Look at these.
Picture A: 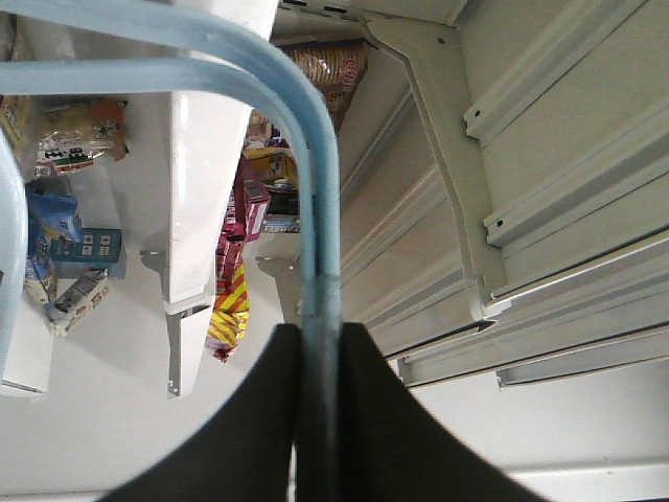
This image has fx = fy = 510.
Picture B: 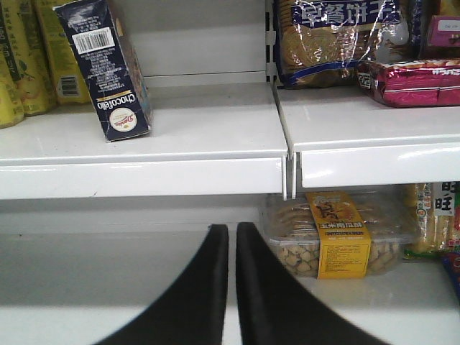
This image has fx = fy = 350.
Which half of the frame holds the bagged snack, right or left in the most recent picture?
Right

